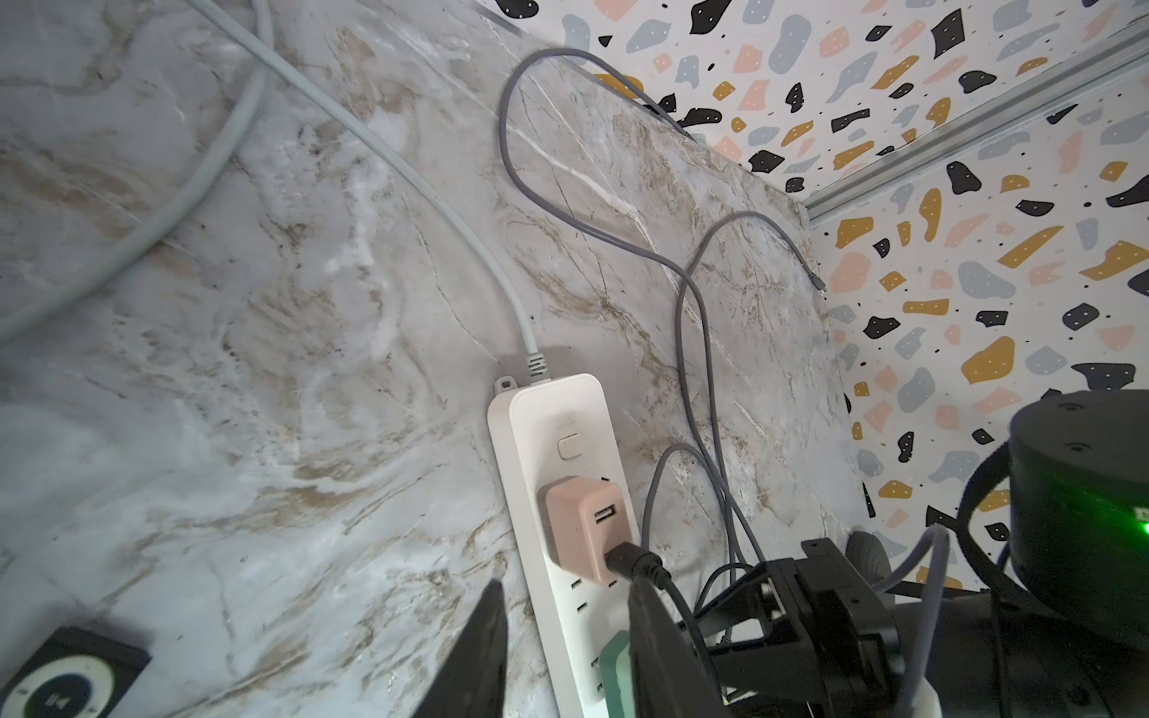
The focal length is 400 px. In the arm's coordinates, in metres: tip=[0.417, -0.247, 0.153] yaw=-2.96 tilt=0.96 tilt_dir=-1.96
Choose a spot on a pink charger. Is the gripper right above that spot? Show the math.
Pink charger: at (585, 528)
Spot straight below the gripper: (397, 549)
Offset right in the image ≈ 0.066 m
Offset up in the image ≈ 0.010 m
Image right, in the arm's axes = (cos(yaw), sin(yaw)) = (cos(-2.96), sin(-2.96)) = (-0.984, -0.181)
Image up, in the arm's axes = (-sin(yaw), cos(yaw)) = (0.181, -0.984)
Move = offset right × image right + offset up × image up = 0.066 × (-0.984, -0.181) + 0.010 × (0.181, -0.984) = (-0.063, -0.022) m
Goal = tip + move = (0.417, -0.247) + (-0.063, -0.022) = (0.354, -0.269) m
Length of the move = √((-0.063)² + (-0.022)²) = 0.067 m
Lined up (within 0.02 m)? 0.067 ≥ 0.02, so no
